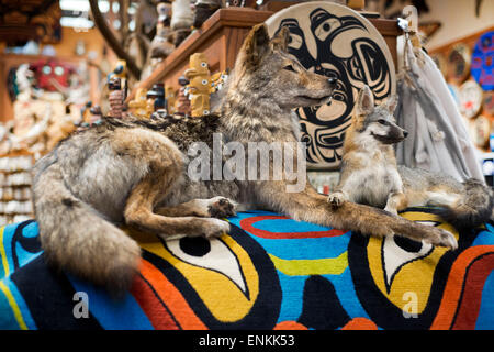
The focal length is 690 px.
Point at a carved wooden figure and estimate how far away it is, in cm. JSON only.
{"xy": [199, 85], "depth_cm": 218.3}
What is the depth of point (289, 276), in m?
1.61
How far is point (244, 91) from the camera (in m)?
1.93
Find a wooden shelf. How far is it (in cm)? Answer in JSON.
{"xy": [229, 44], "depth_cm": 220.1}
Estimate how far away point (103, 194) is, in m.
1.64
